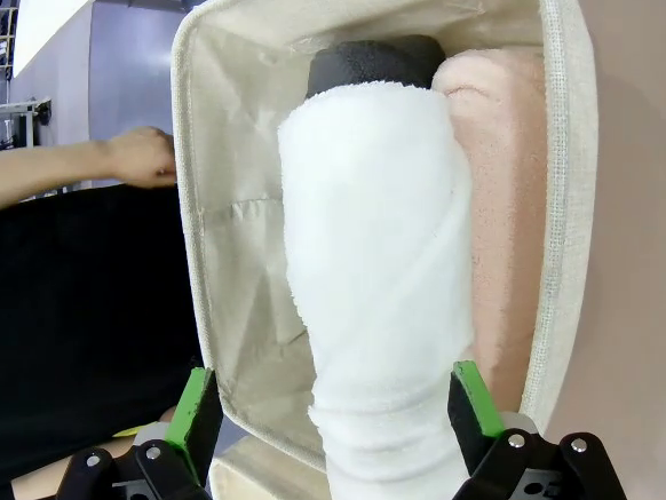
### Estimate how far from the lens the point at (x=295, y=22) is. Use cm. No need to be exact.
~22 centimeters.

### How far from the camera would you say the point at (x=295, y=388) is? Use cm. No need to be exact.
~31 centimeters.

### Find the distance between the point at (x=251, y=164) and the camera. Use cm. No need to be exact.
~30 centimeters.

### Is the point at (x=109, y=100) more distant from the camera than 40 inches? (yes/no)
Yes.

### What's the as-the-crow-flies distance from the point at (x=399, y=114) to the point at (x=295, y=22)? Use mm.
~119 millimeters.

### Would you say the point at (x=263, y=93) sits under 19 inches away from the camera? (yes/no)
Yes.

